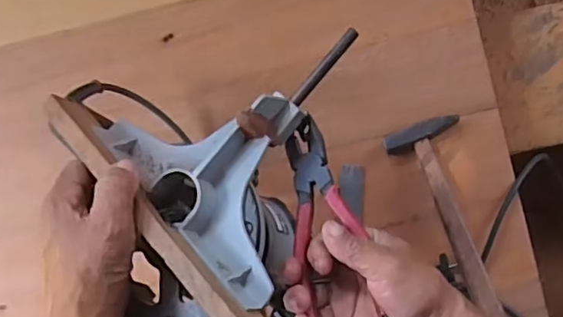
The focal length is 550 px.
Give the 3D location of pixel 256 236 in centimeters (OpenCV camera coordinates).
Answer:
(-1.7, 6.2, 44.6)

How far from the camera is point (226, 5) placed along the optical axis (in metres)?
0.685

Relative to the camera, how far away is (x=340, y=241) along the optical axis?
1.420 ft

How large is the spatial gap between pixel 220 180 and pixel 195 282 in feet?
0.301

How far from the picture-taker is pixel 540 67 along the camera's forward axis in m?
0.658

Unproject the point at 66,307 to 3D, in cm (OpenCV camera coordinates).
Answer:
(-14.8, 10.8, 42.8)

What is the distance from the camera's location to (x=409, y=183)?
25.11 inches

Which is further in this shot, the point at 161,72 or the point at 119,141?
the point at 161,72

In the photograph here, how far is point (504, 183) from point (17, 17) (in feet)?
1.991

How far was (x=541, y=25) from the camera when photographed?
2.168 ft

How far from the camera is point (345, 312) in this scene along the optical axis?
18.18 inches

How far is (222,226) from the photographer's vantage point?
0.458m

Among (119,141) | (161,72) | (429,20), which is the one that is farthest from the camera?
(161,72)

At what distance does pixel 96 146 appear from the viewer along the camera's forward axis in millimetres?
490

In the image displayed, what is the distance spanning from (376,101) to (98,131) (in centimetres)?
29.9

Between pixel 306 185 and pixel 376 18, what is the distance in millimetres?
267

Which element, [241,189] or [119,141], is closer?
[241,189]

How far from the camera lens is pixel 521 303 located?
1.965 feet

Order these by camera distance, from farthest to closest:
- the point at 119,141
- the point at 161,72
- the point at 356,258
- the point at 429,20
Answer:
the point at 161,72, the point at 429,20, the point at 119,141, the point at 356,258

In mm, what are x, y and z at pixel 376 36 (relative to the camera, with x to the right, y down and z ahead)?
(113, -141, 655)

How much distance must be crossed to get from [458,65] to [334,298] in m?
0.328

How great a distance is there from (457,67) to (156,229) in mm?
391

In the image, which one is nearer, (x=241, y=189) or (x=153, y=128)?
(x=241, y=189)
